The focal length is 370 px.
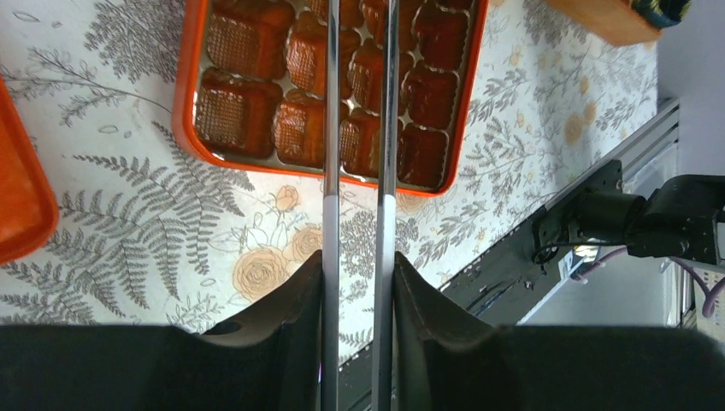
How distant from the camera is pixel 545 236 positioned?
0.44 metres

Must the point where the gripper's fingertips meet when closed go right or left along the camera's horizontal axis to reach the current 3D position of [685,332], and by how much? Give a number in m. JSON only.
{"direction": "right", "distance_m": 0.032}

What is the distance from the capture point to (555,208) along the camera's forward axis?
17.68 inches

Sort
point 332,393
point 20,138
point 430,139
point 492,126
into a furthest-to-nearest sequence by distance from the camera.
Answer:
1. point 492,126
2. point 430,139
3. point 20,138
4. point 332,393

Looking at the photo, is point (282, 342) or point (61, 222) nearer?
point (282, 342)

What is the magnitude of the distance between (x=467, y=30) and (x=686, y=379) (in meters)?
0.28

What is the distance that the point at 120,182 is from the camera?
21.0 cm

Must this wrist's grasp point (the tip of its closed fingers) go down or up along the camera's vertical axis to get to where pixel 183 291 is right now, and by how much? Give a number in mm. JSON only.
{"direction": "down", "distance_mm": 35}

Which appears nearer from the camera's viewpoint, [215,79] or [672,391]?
[672,391]

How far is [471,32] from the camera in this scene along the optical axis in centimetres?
26.2

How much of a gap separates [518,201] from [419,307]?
0.37 m

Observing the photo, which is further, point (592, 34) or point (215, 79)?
point (592, 34)

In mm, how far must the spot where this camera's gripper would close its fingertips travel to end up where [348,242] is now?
153

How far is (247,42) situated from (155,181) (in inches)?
3.89

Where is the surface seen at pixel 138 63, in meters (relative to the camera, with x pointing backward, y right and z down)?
(-0.205, -0.128, -0.082)

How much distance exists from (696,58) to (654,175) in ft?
0.62

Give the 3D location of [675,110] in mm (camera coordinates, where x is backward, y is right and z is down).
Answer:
(-611, 524, -166)

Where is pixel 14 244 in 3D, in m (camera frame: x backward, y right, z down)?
(-0.187, -0.180, 0.018)

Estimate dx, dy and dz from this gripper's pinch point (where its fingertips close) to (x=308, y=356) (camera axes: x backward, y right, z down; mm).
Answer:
(63, -11, 16)

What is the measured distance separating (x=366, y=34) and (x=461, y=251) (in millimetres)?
234

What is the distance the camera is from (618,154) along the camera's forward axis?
0.53m

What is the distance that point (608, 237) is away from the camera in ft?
1.44

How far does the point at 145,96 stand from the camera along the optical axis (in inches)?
8.25

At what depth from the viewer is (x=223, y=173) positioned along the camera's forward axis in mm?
240

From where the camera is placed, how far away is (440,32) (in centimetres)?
26.3

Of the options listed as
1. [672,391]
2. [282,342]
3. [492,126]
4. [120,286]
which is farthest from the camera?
[492,126]

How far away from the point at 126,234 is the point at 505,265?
1.212ft
